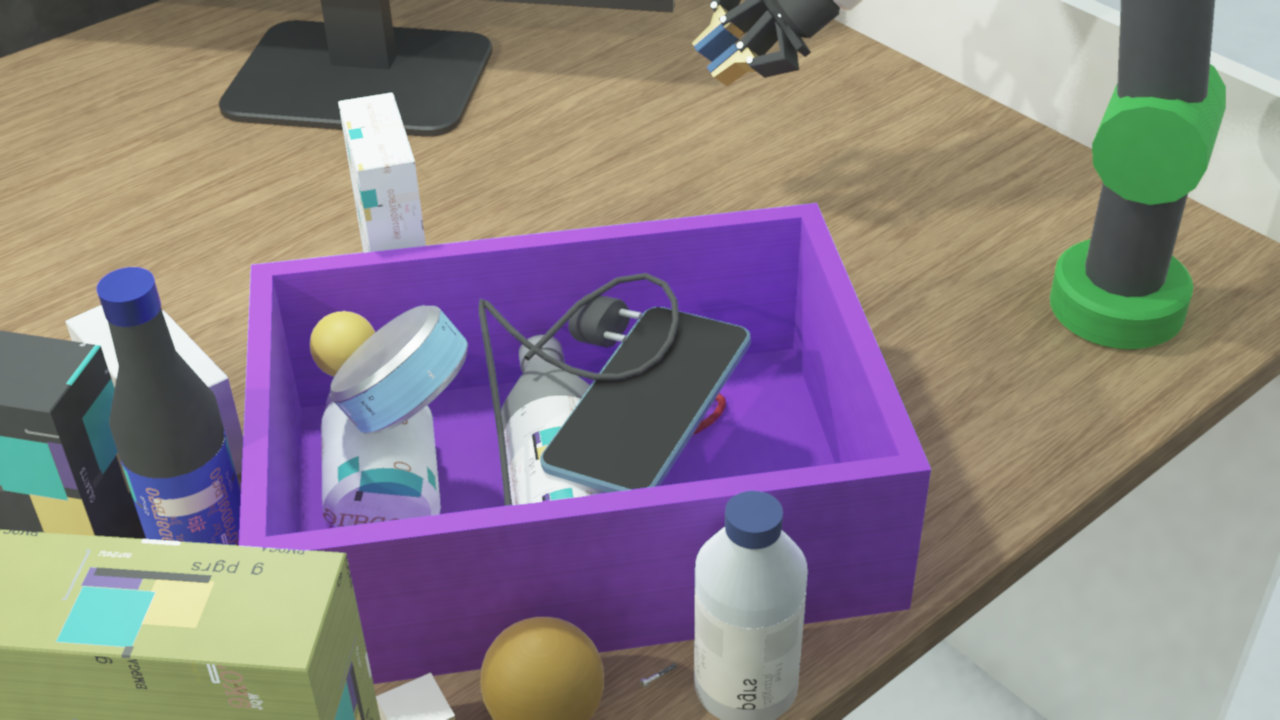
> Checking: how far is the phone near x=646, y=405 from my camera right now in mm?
961 mm.
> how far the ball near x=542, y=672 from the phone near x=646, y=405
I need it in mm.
196 mm.
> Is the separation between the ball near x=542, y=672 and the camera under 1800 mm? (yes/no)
Yes.
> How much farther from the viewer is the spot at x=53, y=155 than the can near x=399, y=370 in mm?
431 mm.
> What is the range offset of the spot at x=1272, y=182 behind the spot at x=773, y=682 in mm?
335 mm.
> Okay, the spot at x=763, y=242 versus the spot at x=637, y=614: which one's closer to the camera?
The spot at x=637, y=614.
